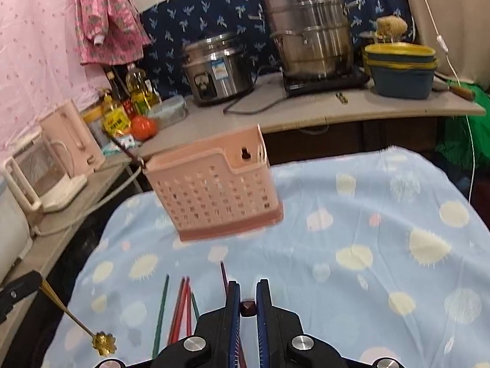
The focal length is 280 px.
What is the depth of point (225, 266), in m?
0.398
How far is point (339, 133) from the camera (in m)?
0.782
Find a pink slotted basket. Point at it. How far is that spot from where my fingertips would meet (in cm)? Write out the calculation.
Where the fingertips would meet: pixel (251, 298), depth ≈ 12.9 cm
Pink slotted basket: pixel (214, 185), depth ≈ 40.0 cm
Forward = object depth - fingertip depth = 40.0 - 12.9 = 27.1 cm
Right of the fingertips ≈ -5.3 cm
Down from the fingertips ≈ -9.1 cm
Distance = √(forward² + right² + down²) = √(27.1² + (-5.3)² + (-9.1)²) = 29.1 cm
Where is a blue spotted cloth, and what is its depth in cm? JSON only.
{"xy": [384, 263], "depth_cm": 31.9}
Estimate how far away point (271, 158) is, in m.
0.846
